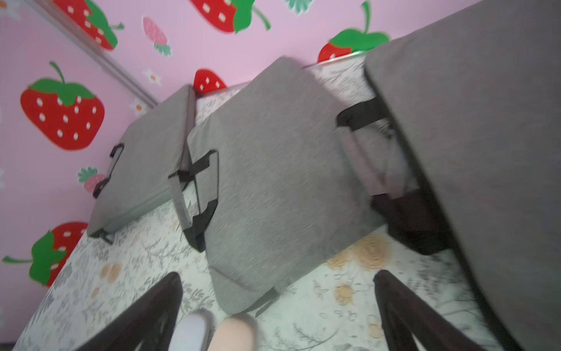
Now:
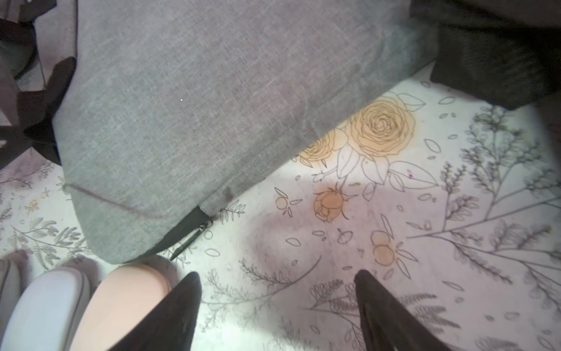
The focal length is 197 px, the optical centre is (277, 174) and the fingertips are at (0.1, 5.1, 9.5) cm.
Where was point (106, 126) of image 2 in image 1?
[231, 238]
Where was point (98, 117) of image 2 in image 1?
[228, 233]
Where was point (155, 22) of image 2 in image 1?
[257, 187]
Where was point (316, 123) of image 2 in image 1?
[334, 246]
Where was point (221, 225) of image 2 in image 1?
[283, 299]
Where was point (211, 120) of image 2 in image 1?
[282, 241]
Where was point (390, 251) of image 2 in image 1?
[378, 329]
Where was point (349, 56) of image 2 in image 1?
[348, 217]
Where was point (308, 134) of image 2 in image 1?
[330, 252]
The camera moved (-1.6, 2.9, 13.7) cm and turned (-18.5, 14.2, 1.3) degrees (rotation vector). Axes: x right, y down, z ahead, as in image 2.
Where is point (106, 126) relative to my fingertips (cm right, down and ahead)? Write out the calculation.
Match in image 1: (231, 238)
Lens distortion: small
Corrected for the turn = (231, 238) rotated by (18.5, -14.2, -1.3) degrees = (180, 176)
Shift in x = 180 - 106 = 74 px
Pixels from centre = 180 - 277 = -97 px
Depth = (focal length × move right - pixels from centre × move ahead) / shift = (197 × (-1.6) - (-97) × 13.7) / 74 = (-315.2 - (-1328.9)) / 74 = 1013.7 / 74 = 13.7 cm
Right of the camera ≈ -11.9 cm
Down from the camera ≈ -3.1 cm
Offset = (right, down, depth) - fingertips = (-11.9, -3.1, 13.7) - (0.1, 5.1, 9.5) = (-12.0, -8.2, 4.2) cm
Between the fingers? no
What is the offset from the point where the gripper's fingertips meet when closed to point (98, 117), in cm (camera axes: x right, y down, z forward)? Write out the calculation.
Match in image 1: (228, 233)
Lens distortion: small
Corrected for the turn = (228, 233) rotated by (18.5, -14.2, -1.3) degrees = (176, 172)
Shift in x = 176 - 98 = 78 px
Pixels from centre = 176 - 277 = -101 px
Depth = (focal length × move right - pixels from centre × move ahead) / shift = (197 × (-1.6) - (-101) × 13.7) / 78 = (-315.2 - (-1383.7)) / 78 = 1068.5 / 78 = 13.7 cm
Right of the camera ≈ -12.5 cm
Down from the camera ≈ -3.6 cm
Offset = (right, down, depth) - fingertips = (-12.5, -3.6, 13.7) - (0.1, 5.1, 9.5) = (-12.6, -8.7, 4.2) cm
Between the fingers? no
